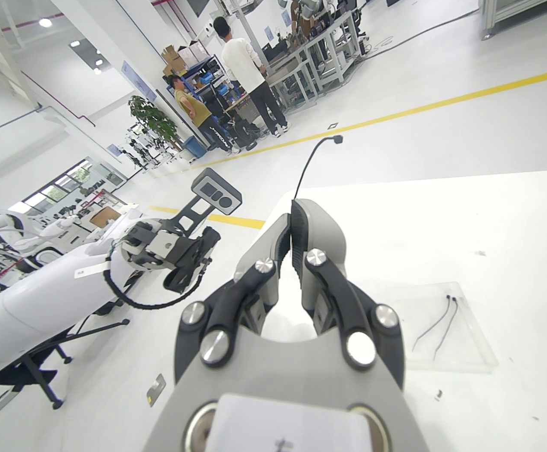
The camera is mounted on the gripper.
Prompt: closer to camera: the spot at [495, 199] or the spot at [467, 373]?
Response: The spot at [467, 373]

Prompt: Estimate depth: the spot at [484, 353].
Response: 224 mm

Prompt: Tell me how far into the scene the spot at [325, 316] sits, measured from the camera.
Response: 79 mm

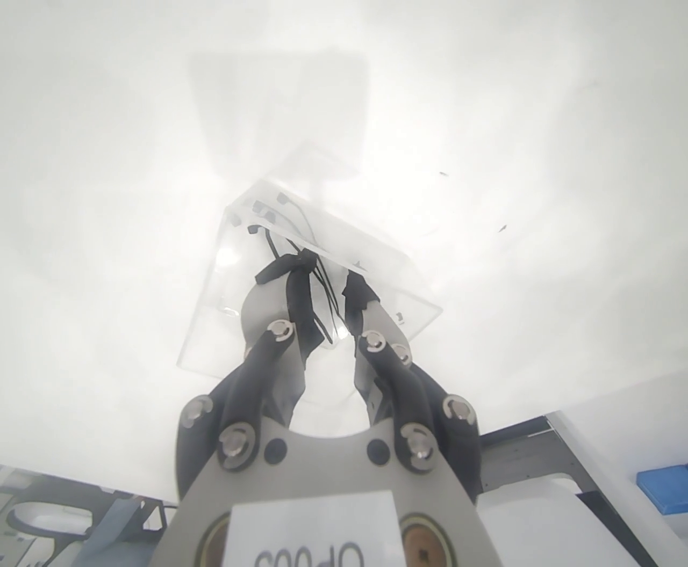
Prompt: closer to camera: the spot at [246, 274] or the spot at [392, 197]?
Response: The spot at [392, 197]

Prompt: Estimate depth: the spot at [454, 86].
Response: 95 mm

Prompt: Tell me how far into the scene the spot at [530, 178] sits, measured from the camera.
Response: 114 mm

